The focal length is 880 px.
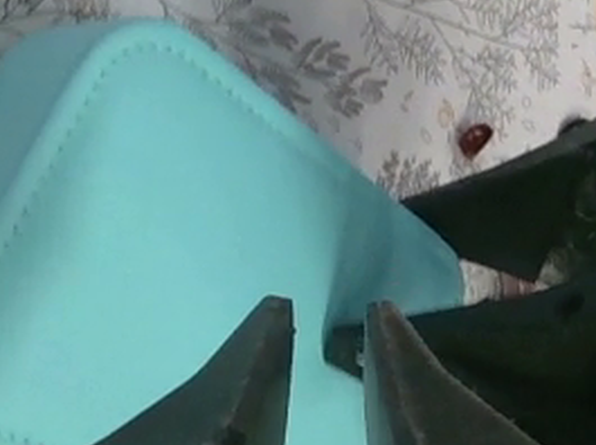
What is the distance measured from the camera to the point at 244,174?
22.8 cm

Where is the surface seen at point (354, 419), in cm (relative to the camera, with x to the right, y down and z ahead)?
(1.7, 5.9, 26.4)

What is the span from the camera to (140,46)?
0.675ft

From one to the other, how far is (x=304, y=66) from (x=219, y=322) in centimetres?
12.2

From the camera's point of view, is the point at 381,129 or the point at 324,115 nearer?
the point at 324,115

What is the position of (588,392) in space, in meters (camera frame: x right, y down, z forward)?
(0.074, 0.043, 0.219)

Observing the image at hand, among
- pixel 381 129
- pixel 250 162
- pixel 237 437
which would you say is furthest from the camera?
pixel 381 129

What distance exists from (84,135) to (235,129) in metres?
0.042

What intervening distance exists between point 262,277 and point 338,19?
0.422 feet

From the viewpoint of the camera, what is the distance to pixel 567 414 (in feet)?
0.732

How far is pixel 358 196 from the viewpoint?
256 mm

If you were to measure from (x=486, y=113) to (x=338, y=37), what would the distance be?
9.7 centimetres

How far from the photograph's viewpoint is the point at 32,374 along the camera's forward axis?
19.4 cm

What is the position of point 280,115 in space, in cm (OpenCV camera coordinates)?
(-0.5, -2.9, 23.5)

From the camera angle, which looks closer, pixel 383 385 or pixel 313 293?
pixel 383 385

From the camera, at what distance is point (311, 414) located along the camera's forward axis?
0.250 meters

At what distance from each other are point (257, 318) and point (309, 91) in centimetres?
19.5

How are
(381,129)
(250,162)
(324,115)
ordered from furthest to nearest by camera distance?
(381,129)
(324,115)
(250,162)

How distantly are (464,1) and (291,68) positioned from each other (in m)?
0.104

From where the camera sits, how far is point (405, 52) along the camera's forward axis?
13.75 inches

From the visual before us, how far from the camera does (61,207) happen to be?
196 millimetres

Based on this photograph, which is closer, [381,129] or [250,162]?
[250,162]

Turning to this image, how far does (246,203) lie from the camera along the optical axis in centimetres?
22.9
